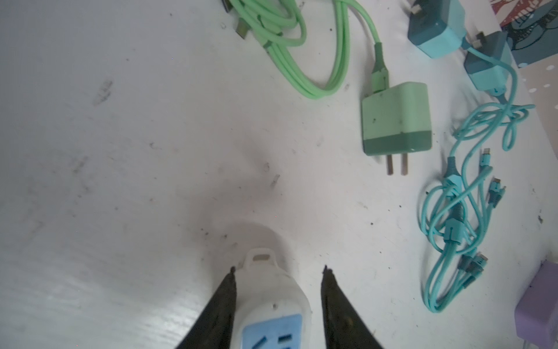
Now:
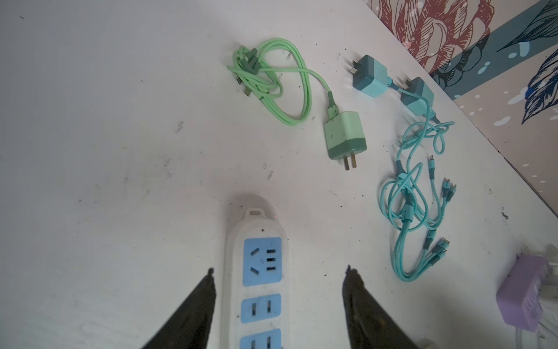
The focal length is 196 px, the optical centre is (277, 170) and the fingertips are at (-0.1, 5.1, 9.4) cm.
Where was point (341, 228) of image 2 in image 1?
[368, 254]
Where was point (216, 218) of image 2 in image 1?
[183, 259]
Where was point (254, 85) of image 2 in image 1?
[255, 15]
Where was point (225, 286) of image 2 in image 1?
out of view
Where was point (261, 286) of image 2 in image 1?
out of view
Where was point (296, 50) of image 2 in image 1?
out of view
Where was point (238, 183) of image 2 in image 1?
[221, 197]
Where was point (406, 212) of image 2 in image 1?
[453, 230]
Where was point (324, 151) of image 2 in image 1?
[358, 141]
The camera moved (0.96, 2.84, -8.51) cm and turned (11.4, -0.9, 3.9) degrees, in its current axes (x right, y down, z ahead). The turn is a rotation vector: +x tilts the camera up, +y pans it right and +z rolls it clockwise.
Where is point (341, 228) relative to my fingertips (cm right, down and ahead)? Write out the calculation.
In image 1: (368, 254)
Lens distortion: small
Corrected for the turn = (368, 254) rotated by (-11.4, 0.9, -3.9) degrees = (390, 298)
Shift in y = 298 - 228 = 70 px
Pixels from centre = 298 - 170 = 128 px
Depth = (focal length * move down - pixels from centre * move ahead) / shift = (196 * 2.84 - 128 * (-8.51)) / 70 = (556.64 - (-1089.28)) / 70 = 1645.92 / 70 = 23.5 cm
Right of the camera ~ 7.6 cm
Down from the camera ~ 6.6 cm
Offset = (right, down, depth) - fingertips = (7.6, 6.6, 23.5) - (-0.1, 5.1, 9.4) = (7.7, 1.5, 14.1) cm
Between the fingers? no
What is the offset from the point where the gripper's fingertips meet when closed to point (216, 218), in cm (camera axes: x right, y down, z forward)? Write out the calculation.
In image 1: (183, 259)
Lens distortion: small
Corrected for the turn = (183, 259) rotated by (-11.4, 0.9, -3.9) degrees = (184, 318)
Shift in y = 318 - 218 = 100 px
Pixels from centre = 318 - 170 = 148 px
Depth = (focal length * move down - pixels from centre * move ahead) / shift = (196 * 2.84 - 148 * (-8.51)) / 100 = (556.64 - (-1259.48)) / 100 = 1816.12 / 100 = 18.2 cm
Right of the camera ~ -5.7 cm
Down from the camera ~ 4.2 cm
Offset = (right, down, depth) - fingertips = (-5.7, 4.2, 18.2) - (-0.1, 5.1, 9.4) = (-5.6, -0.9, 8.8) cm
Between the fingers? no
